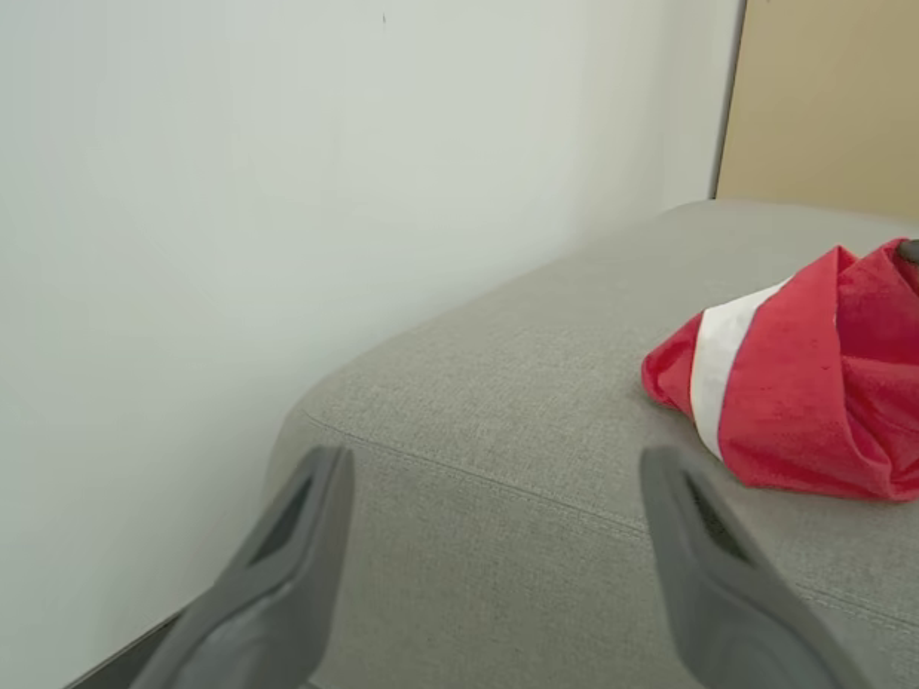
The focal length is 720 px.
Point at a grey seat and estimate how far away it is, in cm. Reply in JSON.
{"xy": [501, 668], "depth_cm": 45.5}
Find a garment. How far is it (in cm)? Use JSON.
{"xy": [838, 394], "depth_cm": 37.3}
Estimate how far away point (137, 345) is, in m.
0.631
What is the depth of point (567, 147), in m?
1.145
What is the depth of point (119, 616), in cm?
69.9
